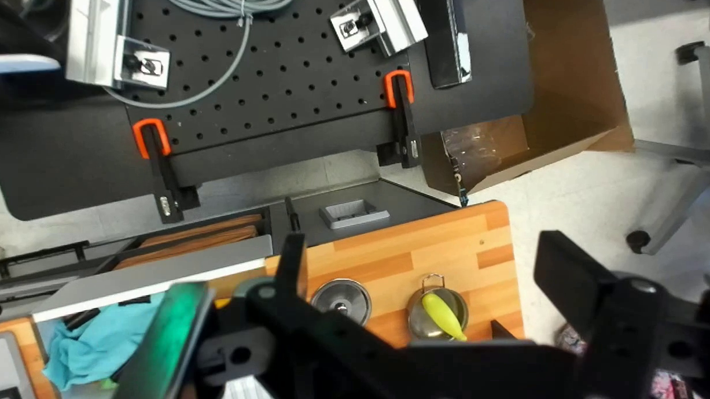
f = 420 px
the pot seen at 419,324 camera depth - 27.1 inches.
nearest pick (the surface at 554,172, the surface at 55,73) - The surface at 55,73.
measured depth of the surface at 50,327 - 25.9 inches.
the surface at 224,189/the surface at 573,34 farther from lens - The surface at 224,189.
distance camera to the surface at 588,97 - 40.7 inches.
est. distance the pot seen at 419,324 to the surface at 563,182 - 36.3 inches.
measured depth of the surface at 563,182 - 53.9 inches.
